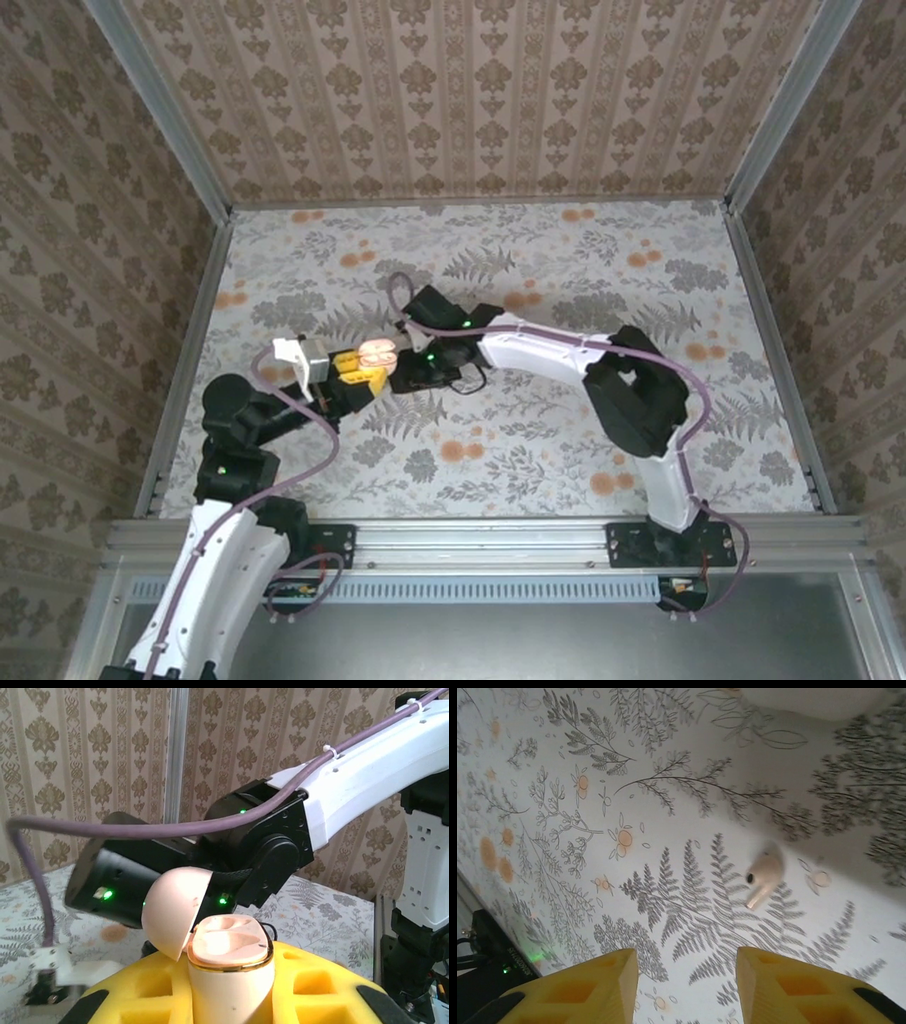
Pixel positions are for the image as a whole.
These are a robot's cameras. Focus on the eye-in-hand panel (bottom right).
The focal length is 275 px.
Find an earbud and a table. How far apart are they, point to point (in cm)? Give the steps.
Earbud: at (765, 875), depth: about 13.8 cm
Table: at (667, 793), depth: about 16.8 cm
Difference in the image plane: about 7.0 cm
Depth difference = 16.8 - 13.8 = 3.0 cm
Total distance = sqrt(difference in the image plane^2 + depth difference^2) = sqrt(7.0^2 + 3.0^2) = 7.6 cm
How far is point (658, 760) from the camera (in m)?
0.17
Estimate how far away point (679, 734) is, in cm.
15.7
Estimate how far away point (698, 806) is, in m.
0.16
